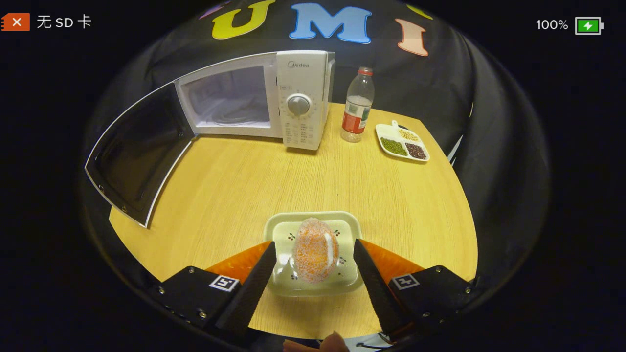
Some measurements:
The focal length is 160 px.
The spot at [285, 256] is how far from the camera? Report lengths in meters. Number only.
0.208

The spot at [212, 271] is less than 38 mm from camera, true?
no

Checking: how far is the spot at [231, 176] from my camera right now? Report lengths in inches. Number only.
11.9

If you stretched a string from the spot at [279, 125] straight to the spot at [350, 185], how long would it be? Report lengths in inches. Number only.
8.4

